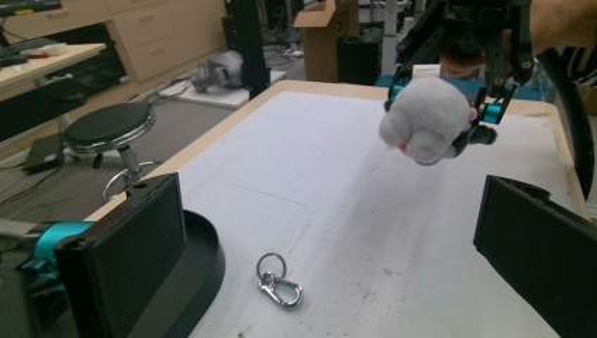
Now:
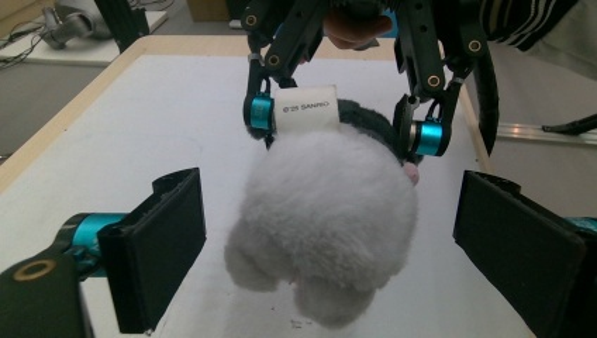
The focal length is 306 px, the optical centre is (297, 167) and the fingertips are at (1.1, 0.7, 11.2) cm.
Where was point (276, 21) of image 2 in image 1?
[414, 49]
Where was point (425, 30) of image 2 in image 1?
[498, 55]
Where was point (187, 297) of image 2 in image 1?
[306, 240]
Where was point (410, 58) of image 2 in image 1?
[487, 72]
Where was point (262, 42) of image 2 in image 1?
[404, 60]
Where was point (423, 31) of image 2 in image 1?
[496, 56]
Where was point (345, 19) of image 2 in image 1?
[455, 55]
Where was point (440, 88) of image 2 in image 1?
[502, 85]
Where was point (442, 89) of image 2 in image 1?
[504, 86]
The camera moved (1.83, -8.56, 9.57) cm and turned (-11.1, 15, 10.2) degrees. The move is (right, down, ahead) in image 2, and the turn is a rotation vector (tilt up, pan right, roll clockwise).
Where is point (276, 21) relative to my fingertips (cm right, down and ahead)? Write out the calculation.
Same point in image 1: (414, 49)
Lens distortion: small
With the camera's turn undone = (414, 49) rotated by (11.1, -15, -10.2) degrees = (308, -30)
Shift in y = -30 − 21 = -51 px
Pixels from centre = -30 − 167 = -197 px
Depth = (focal length × move down − pixels from centre × move ahead) ÷ shift = (306 × (-8.56) − (-197) × 9.57) ÷ (-51) = (-2619.36 − (-1885.29)) ÷ (-51) = -734.07 ÷ (-51) = 14.4 cm
Right of the camera = (x − centre x) × depth ÷ focal length = (276 − 297) × 14.4 ÷ 306 = -1.0 cm
Down from the camera = (y − centre y) × depth ÷ focal length = (21 − 167) × 14.4 ÷ 306 = -6.9 cm
Offset = (right, down, depth) − fingertips = (-1.0, -6.9, 14.4) − (1.1, 0.7, 11.2) = (-2.1, -7.6, 3.2) cm
Between the fingers? no
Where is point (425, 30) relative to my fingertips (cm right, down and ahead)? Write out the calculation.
Same point in image 1: (498, 55)
Lens distortion: small
With the camera's turn undone = (498, 55) rotated by (11.1, -15, -10.2) degrees = (386, -27)
Shift in y = -27 − 30 = -57 px
Pixels from centre = -27 − 167 = -194 px
Depth = (focal length × move down − pixels from centre × move ahead) ÷ shift = (306 × (-8.56) − (-194) × 9.57) ÷ (-57) = (-2619.36 − (-1856.58)) ÷ (-57) = -762.78 ÷ (-57) = 13.4 cm
Right of the camera = (x − centre x) × depth ÷ focal length = (425 − 297) × 13.4 ÷ 306 = 5.6 cm
Down from the camera = (y − centre y) × depth ÷ focal length = (30 − 167) × 13.4 ÷ 306 = -6.0 cm
Offset = (right, down, depth) − fingertips = (5.6, -6.0, 13.4) − (1.1, 0.7, 11.2) = (4.5, -6.7, 2.2) cm
Between the fingers? no
